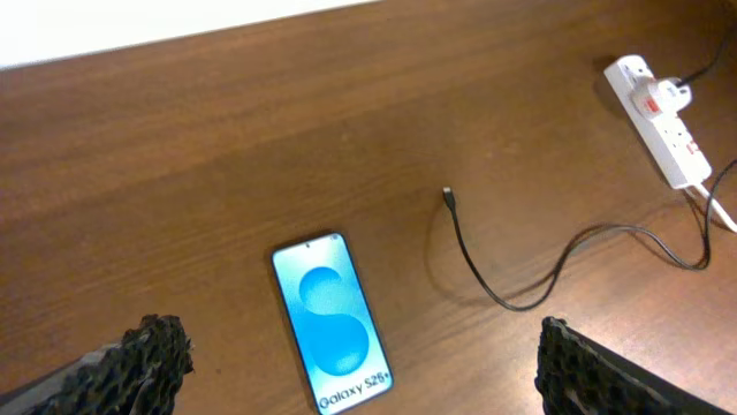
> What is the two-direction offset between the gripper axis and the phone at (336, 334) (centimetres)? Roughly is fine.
left 3 cm and down 19 cm
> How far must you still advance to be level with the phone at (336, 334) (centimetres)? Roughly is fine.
around 19 cm
